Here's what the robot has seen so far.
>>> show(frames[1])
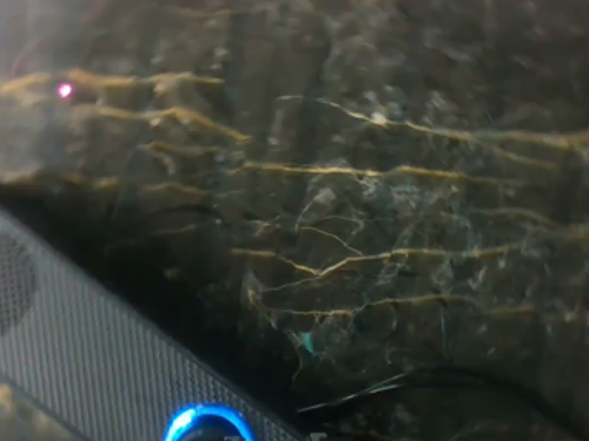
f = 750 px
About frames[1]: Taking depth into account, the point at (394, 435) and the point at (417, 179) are 11.9cm apart.
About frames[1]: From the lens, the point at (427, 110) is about 33.1cm away.
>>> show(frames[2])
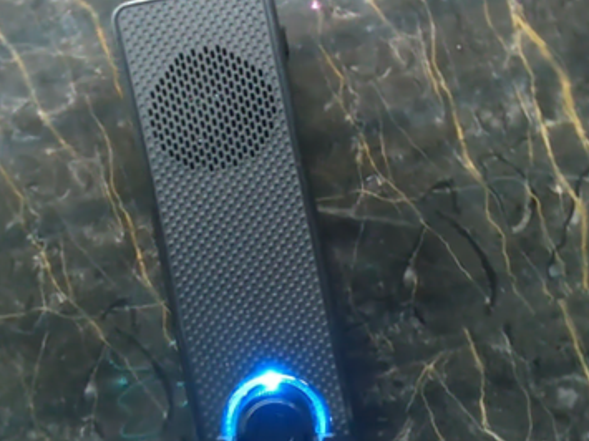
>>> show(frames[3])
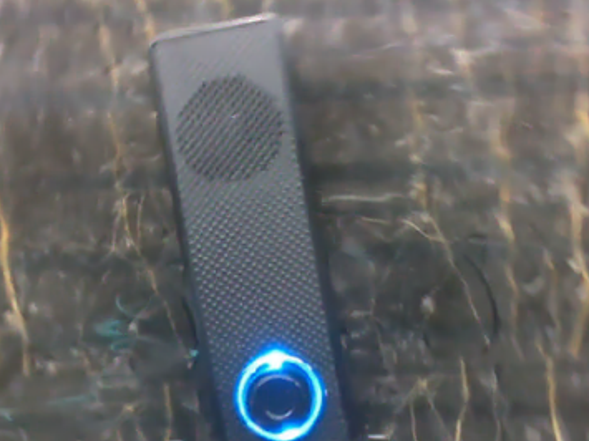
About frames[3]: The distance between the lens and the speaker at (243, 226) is 31.2cm.
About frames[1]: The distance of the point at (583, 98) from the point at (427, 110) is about 6.6cm.
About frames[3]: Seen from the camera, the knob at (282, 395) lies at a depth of 30.7cm.
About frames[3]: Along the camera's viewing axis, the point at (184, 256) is 31.5cm out.
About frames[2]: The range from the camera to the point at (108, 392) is 32.1cm.
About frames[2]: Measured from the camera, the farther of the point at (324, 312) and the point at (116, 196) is the point at (116, 196).
